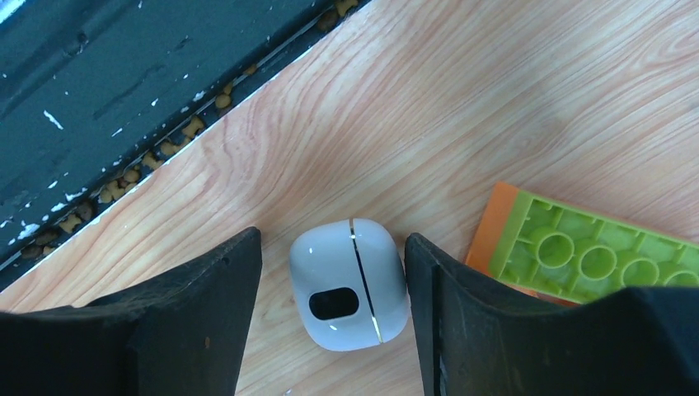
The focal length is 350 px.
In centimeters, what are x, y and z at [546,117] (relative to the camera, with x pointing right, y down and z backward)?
(8.1, -3.2, -14.1)

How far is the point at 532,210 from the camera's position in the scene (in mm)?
119

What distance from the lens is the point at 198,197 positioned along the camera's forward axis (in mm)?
148

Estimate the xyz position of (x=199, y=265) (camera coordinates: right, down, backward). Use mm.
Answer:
(-43, 21, -105)

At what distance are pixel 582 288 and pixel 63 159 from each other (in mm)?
206

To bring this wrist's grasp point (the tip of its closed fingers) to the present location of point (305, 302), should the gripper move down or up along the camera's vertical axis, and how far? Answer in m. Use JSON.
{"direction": "down", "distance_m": 0.024}

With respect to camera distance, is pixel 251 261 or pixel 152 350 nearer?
pixel 152 350

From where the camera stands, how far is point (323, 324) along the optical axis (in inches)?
5.59

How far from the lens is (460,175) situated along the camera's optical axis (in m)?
0.146

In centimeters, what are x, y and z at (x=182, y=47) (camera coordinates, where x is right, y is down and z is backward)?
(-6.3, -5.7, -13.4)

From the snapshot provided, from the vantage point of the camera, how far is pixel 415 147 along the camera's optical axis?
5.64 inches

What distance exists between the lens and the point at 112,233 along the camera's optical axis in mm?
151

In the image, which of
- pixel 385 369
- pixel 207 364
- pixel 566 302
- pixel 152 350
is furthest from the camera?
pixel 385 369

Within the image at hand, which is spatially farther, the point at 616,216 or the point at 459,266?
the point at 616,216

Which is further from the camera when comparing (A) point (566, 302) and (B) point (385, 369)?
(B) point (385, 369)

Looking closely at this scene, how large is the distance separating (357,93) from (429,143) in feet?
0.116

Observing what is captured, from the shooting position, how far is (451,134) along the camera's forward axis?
0.142m

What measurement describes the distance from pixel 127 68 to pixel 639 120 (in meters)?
0.204

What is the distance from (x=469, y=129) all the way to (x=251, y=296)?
0.351 ft

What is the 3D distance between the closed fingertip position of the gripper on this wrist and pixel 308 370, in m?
0.068

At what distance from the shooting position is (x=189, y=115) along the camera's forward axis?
14.2 centimetres

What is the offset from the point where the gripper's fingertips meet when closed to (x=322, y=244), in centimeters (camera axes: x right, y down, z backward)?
(-0.3, 0.1, 1.4)

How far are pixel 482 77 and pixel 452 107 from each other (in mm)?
16

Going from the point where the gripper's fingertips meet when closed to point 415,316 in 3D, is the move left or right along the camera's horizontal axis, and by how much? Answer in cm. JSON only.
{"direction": "right", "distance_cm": 3.0}

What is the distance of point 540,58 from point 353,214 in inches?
3.77

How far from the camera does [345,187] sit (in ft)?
0.482

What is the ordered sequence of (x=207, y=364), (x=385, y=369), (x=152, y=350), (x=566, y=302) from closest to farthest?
1. (x=152, y=350)
2. (x=207, y=364)
3. (x=566, y=302)
4. (x=385, y=369)
